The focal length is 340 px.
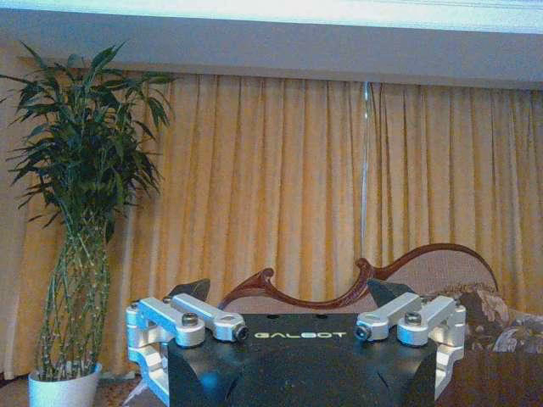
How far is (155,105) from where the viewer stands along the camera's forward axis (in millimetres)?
2089

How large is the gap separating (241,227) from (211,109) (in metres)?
0.947

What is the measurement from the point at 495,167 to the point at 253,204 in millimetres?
1928

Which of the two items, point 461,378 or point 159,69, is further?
point 159,69

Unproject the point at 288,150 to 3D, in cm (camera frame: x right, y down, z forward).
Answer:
(11.4, -44.0, 256.4)

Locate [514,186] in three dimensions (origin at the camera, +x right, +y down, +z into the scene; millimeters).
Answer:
(1871, -169, 2567)

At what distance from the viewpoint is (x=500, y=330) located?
160.8cm

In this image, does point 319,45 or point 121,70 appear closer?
point 319,45

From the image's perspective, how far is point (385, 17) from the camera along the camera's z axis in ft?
6.058

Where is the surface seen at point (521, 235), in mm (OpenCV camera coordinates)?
(1901, 210, 2537)

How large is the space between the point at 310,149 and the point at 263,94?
57.1 centimetres

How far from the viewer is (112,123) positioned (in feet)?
7.107

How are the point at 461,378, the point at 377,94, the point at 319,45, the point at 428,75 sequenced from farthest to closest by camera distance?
1. the point at 377,94
2. the point at 428,75
3. the point at 319,45
4. the point at 461,378

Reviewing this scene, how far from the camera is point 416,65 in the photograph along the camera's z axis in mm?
2241

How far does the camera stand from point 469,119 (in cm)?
265.4

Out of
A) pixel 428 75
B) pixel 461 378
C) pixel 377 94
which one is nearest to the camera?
pixel 461 378

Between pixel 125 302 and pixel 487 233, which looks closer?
pixel 125 302

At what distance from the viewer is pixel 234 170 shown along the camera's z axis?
8.348ft

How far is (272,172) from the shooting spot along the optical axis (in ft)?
8.310

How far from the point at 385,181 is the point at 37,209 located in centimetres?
260.0

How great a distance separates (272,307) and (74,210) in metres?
1.193

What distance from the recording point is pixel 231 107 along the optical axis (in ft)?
8.522

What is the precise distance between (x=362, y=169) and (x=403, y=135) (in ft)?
1.473
